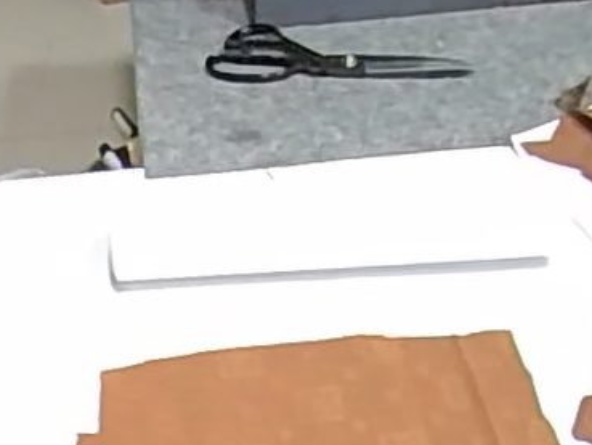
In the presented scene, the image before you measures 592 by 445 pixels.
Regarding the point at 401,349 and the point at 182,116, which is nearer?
the point at 401,349

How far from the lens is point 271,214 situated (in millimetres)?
886

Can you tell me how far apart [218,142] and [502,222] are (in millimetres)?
271

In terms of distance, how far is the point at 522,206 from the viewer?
0.891 metres

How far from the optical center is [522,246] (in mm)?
855

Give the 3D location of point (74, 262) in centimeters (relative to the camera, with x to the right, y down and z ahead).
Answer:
(-18.9, 3.4, 82.4)

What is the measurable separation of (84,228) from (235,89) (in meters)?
0.240

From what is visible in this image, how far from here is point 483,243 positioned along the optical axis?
0.858 m

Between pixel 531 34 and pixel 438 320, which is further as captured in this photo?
pixel 531 34

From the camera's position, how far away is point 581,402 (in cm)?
75.3

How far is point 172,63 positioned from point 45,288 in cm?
31.4

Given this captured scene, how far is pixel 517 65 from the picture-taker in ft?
3.369

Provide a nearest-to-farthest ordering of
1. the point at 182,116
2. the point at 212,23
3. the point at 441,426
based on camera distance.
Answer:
the point at 441,426 < the point at 182,116 < the point at 212,23

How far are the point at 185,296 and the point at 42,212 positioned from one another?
0.156m

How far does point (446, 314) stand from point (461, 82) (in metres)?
0.292

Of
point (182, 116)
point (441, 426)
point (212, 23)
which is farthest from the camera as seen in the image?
point (212, 23)

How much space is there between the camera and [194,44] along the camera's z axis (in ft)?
3.417

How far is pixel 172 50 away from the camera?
1.032 metres

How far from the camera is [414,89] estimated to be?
1.001 meters

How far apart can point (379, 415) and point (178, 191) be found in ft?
0.957

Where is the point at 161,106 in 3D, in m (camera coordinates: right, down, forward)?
(-0.132, -0.113, 0.961)

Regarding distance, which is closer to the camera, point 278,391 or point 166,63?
point 278,391

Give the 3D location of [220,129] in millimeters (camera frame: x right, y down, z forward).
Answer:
(-73, -89, 949)
